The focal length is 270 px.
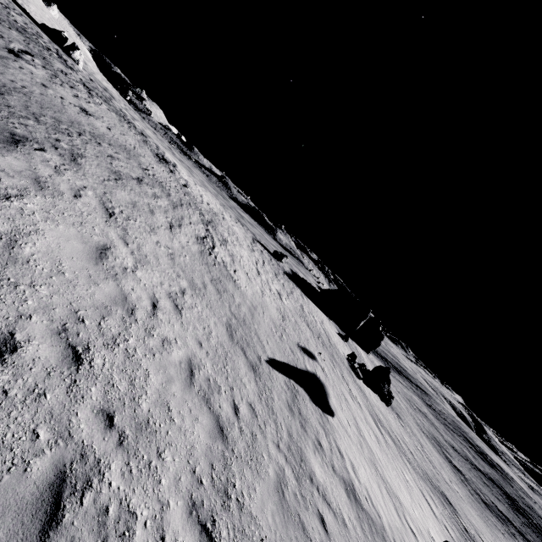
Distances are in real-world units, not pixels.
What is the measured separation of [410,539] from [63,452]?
16965mm

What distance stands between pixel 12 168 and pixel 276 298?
18.0 metres

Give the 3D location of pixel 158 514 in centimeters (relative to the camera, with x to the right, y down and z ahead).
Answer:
(-188, 407, 453)

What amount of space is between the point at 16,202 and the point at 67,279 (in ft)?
7.44

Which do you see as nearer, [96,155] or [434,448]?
[96,155]

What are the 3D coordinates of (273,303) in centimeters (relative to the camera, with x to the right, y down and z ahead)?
(16, 248, 2062)

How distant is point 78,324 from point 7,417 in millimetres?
2084

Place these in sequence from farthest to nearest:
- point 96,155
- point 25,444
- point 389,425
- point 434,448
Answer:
point 434,448, point 389,425, point 96,155, point 25,444

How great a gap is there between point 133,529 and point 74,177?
968 cm

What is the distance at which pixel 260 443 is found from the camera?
319 inches

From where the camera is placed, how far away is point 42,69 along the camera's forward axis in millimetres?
13734

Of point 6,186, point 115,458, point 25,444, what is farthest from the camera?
point 6,186

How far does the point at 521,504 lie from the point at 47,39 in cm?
9840

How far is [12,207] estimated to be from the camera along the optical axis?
20.3 feet

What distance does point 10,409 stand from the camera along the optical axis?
12.7ft

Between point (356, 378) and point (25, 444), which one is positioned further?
point (356, 378)

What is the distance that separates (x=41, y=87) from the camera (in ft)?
38.7

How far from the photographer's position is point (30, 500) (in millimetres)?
3428

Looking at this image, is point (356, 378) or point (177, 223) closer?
point (177, 223)

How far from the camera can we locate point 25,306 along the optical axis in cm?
502

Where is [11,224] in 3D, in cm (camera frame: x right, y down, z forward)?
(-564, -100, 589)

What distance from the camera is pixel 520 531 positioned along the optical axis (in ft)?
135

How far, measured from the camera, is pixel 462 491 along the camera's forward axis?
36.6 meters
